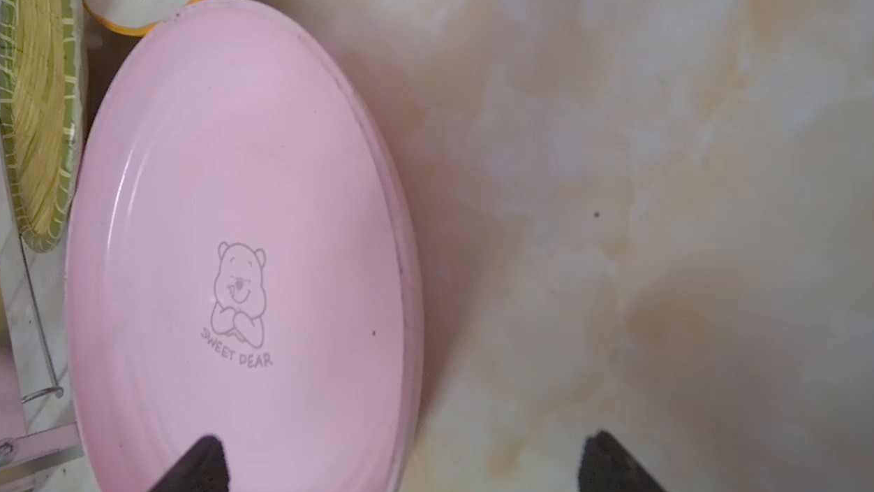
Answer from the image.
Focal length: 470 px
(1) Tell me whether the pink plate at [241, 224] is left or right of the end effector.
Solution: Left.
